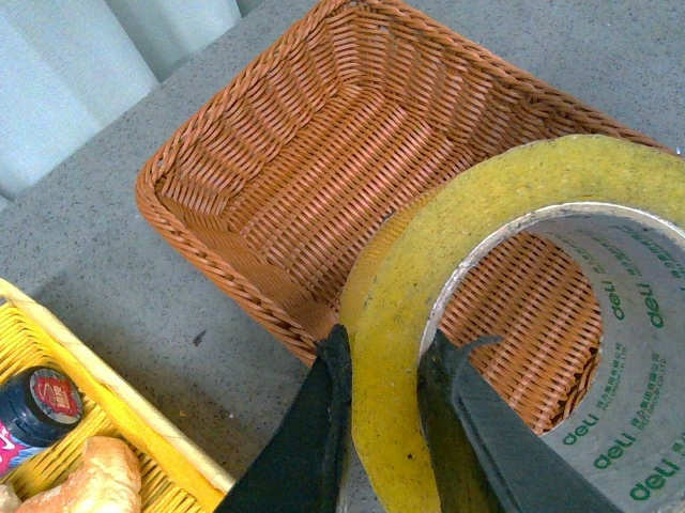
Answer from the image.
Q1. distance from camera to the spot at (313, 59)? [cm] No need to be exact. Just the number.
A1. 33

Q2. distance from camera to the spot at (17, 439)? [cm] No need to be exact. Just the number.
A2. 24

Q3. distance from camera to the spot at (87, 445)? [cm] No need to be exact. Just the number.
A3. 26

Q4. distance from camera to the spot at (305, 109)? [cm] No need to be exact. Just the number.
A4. 35

